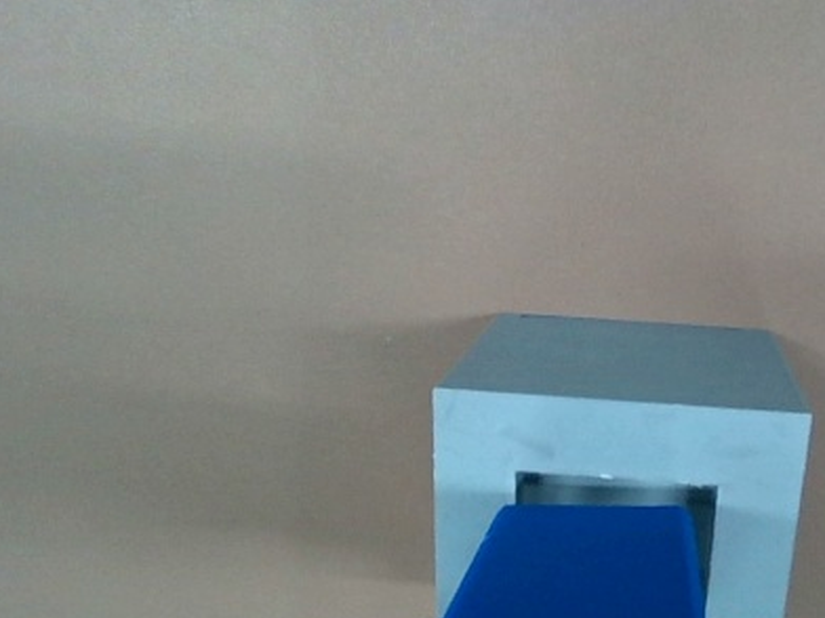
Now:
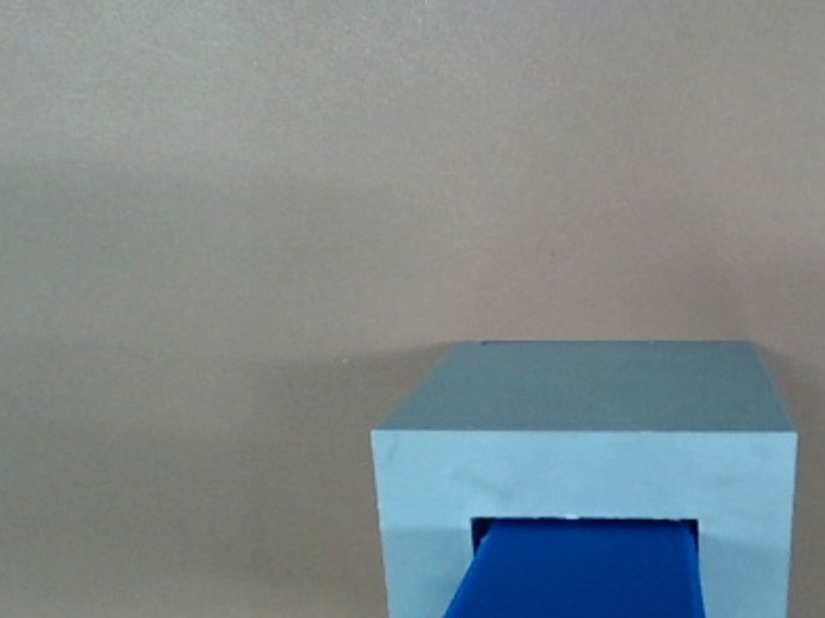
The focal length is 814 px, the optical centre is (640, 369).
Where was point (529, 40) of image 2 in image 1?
[567, 48]
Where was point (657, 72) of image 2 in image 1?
[684, 80]
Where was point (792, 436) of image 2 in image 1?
[806, 416]
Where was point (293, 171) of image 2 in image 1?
[346, 163]
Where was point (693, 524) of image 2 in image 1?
[713, 492]
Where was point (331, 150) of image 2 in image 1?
[382, 144]
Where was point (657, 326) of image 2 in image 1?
[678, 314]
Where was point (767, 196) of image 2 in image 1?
[782, 196]
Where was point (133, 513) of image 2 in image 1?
[189, 476]
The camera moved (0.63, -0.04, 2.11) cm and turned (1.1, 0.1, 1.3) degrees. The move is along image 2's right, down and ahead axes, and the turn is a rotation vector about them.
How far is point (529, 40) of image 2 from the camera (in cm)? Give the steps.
Match in image 1: (567, 48)
Lens distortion: small
With the camera's turn undone = (567, 48) rotated by (-1.1, -0.1, -1.3) degrees = (559, 68)
Shift in x = 559 - 529 = 30 px
Pixels from centre = 559 - 640 = -81 px
Depth = (focal length · move right - pixels from centre · move ahead) / shift = (814 · 0.63 - (-81) · 2.11) / 30 = (512.82 - (-170.91)) / 30 = 683.73 / 30 = 22.8 cm
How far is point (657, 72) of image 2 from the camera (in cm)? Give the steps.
Match in image 1: (684, 80)
Lens distortion: small
With the camera's turn undone = (684, 80) rotated by (-1.1, -0.1, -1.3) degrees = (676, 97)
Shift in y = 97 - 72 = 25 px
Pixels from centre = 97 - 369 = -272 px
Depth = (focal length · move down - pixels from centre · move ahead) / shift = (814 · (-0.04) - (-272) · 2.11) / 25 = (-32.56 - (-573.92)) / 25 = 541.36 / 25 = 21.7 cm
